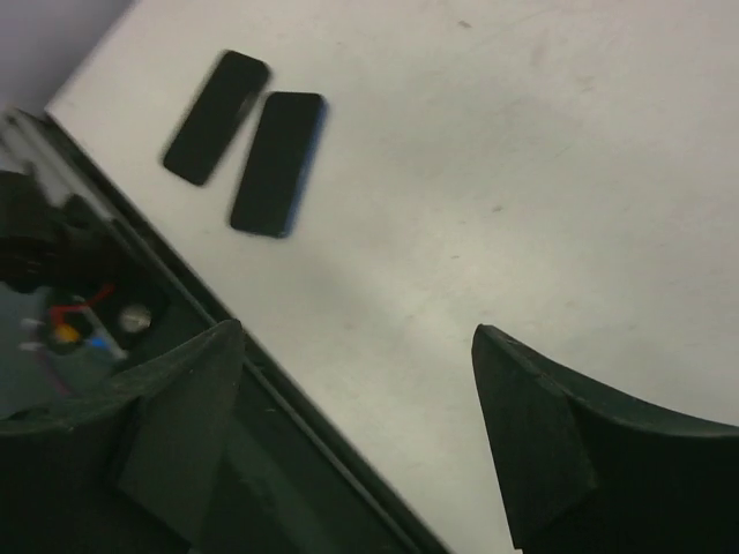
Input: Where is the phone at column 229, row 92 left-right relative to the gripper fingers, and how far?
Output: 14.2 centimeters to the left
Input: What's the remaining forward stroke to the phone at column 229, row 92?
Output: About 37.2 centimeters
